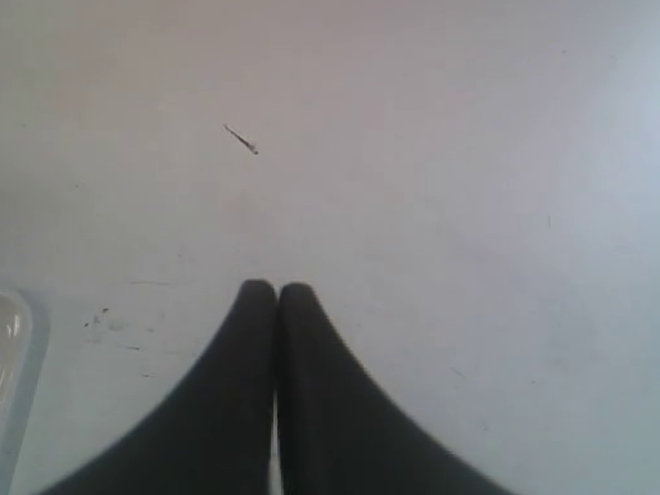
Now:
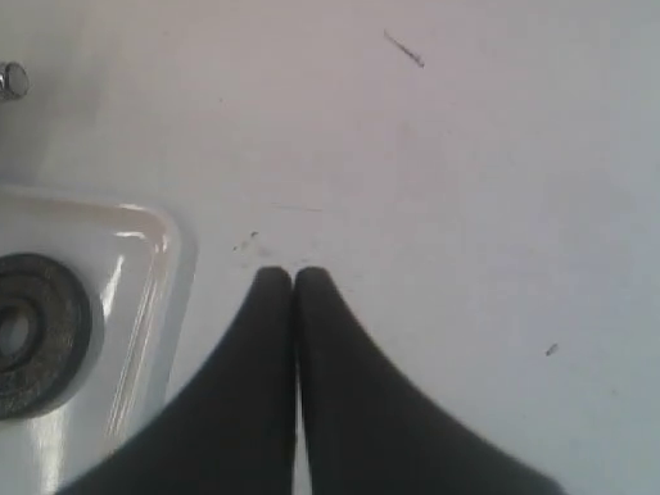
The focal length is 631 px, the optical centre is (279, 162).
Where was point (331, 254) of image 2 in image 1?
[176, 323]
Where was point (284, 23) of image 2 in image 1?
[135, 118]
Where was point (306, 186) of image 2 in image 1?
[154, 262]
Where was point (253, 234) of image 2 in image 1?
[104, 310]
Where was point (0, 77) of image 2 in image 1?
out of view
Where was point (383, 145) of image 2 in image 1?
[223, 222]
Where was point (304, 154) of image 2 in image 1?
[153, 233]
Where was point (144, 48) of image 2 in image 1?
[0, 142]
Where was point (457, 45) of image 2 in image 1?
[285, 134]
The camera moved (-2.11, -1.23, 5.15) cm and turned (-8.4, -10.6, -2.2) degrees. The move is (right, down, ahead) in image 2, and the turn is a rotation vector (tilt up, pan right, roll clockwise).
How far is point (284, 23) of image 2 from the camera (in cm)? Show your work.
In image 1: (135, 118)
Lens distortion: small
Corrected for the turn = (135, 118) rotated by (8.4, 10.6, 2.2) degrees = (256, 22)
Disparity in x = 256 − 284 = -28 px
Pixels from centre = 256 − 279 = -23 px
Depth = (focal length × move right − pixels from centre × move ahead) / disparity = (631 × (-2.11) − (-23) × 5.15) / (-28) = (-1331.41 − (-118.45)) / (-28) = -1212.96 / (-28) = 43.3 cm
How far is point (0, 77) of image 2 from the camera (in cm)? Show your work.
In image 1: out of view, so can't triangulate
Estimated depth ≈ 35.6 cm
